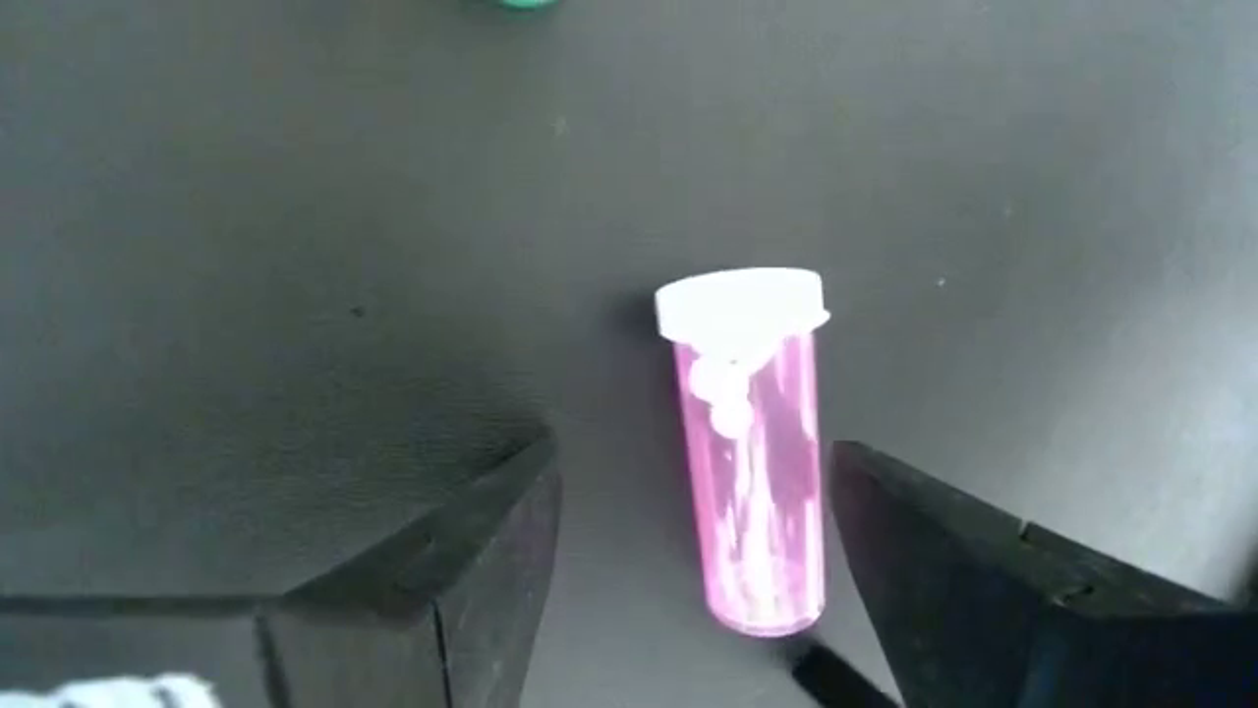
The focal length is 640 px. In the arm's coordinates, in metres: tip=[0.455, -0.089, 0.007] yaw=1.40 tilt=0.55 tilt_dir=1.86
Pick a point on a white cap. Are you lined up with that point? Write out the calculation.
White cap: pixel (740, 307)
Spot straight below the gripper: (689, 463)
Error right in the image: about 0.004 m
Error up in the image: about 0.027 m
Image right, in the arm's axes = (cos(yaw), sin(yaw)) = (cos(1.40), sin(1.40)) = (0.170, 0.985)
Image up, in the arm's axes = (-sin(yaw), cos(yaw)) = (-0.985, 0.170)
Move = error right * image right + error up * image up = 0.004 * (0.170, 0.985) + 0.027 * (-0.985, 0.170) = (-0.026, 0.009) m
New position = tip + move = (0.455, -0.089) + (-0.026, 0.009) = (0.429, -0.080) m
Length of the move = sqrt((-0.026)^2 + 0.009^2) = 0.028 m
Lined up (within 0.02 m)? 0.028 >= 0.02, so no
